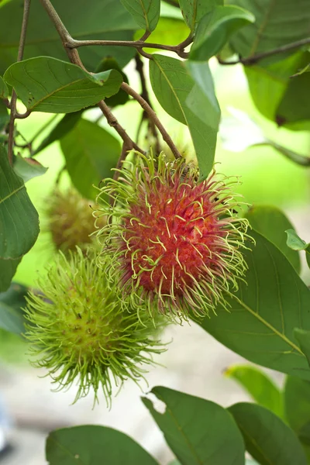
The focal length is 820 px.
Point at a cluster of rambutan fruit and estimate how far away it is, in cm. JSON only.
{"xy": [132, 270], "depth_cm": 31.2}
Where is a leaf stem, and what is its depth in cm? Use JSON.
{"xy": [131, 43], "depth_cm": 29.2}
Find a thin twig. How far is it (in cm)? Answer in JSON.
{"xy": [148, 101], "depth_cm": 37.2}
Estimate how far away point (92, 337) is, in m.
0.342
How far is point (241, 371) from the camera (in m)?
0.471
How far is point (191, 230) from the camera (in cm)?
31.2
